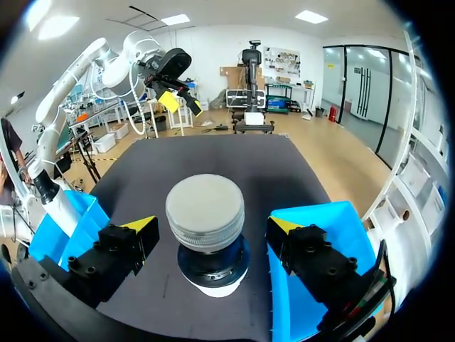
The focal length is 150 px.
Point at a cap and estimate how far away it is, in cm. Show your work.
Pixel: (204, 203)
Endpoints: (166, 213), (244, 213)
Size in pixels = 244 - 166 = 78 px
Actual size ≈ 3.6 cm
Distance = focal length × actual size / size in pixels = 150 × 3.6 / 78 = 6.9 cm
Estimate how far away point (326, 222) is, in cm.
21.9
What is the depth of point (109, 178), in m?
0.396
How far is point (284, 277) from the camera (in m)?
0.127
